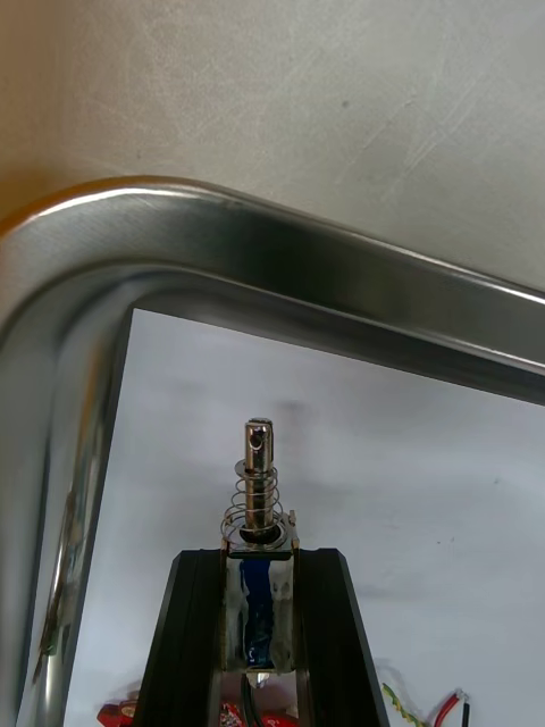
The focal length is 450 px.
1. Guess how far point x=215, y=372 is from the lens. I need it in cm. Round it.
10 cm
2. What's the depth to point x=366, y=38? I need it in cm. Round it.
8 cm
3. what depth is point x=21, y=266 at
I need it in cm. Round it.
7 cm
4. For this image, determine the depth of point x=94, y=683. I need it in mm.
144 mm
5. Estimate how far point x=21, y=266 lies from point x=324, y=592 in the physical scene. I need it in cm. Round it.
8 cm
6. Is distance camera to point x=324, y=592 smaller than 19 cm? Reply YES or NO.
YES
